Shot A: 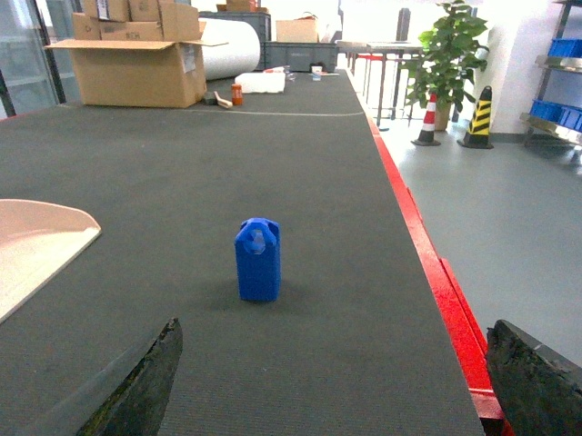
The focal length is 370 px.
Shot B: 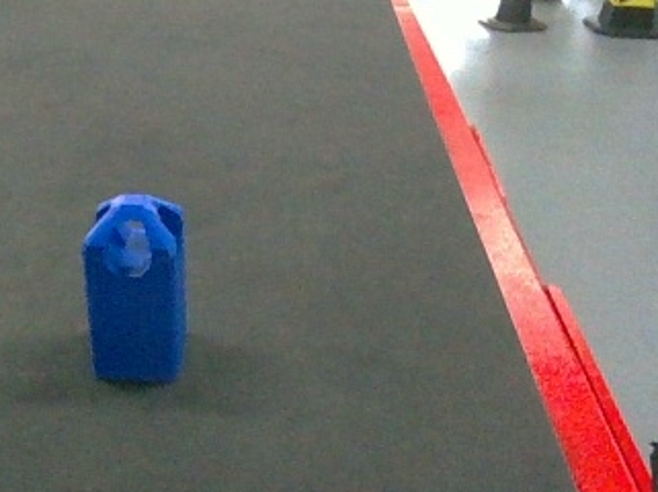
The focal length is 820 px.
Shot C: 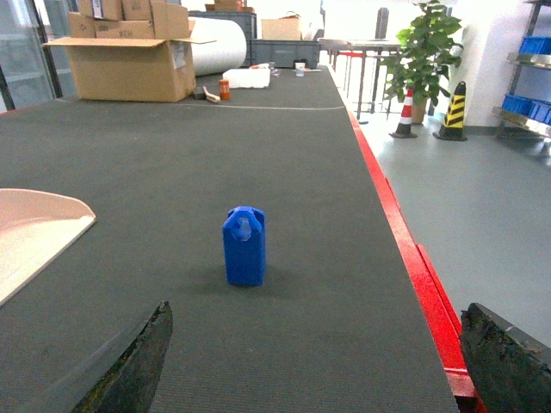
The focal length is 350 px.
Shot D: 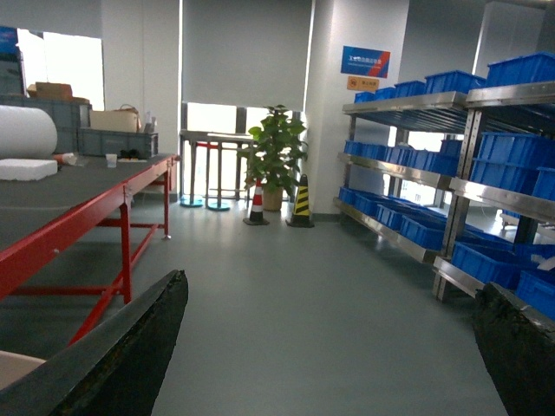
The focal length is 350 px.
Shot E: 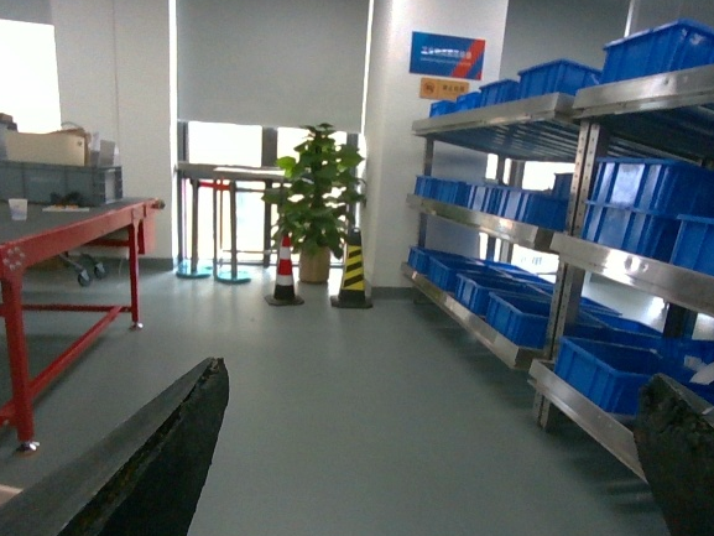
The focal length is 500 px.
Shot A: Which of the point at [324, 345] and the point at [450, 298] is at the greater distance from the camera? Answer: the point at [450, 298]
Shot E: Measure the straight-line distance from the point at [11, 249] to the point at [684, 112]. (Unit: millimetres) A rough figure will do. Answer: 2327 mm
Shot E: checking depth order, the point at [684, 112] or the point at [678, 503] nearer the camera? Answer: the point at [678, 503]
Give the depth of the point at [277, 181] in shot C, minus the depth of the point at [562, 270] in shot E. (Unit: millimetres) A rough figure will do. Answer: -1399 mm
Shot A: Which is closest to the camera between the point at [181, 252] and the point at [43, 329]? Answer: the point at [43, 329]
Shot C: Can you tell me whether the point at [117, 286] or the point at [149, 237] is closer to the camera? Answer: the point at [117, 286]
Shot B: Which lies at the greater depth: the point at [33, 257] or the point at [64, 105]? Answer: the point at [64, 105]
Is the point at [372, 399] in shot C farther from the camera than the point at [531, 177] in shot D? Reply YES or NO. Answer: NO
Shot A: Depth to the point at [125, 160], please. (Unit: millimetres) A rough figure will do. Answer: 885 mm
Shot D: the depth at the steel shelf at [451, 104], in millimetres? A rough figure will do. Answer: 2336 mm
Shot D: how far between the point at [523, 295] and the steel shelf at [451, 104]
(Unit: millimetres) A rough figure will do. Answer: 1281 mm
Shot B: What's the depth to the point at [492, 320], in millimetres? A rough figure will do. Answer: 492 mm
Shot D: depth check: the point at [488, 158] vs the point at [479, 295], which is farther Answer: the point at [488, 158]
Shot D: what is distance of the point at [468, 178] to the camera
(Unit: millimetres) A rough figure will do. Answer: 2349 mm
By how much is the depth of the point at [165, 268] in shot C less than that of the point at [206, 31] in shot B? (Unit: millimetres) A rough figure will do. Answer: 504 mm
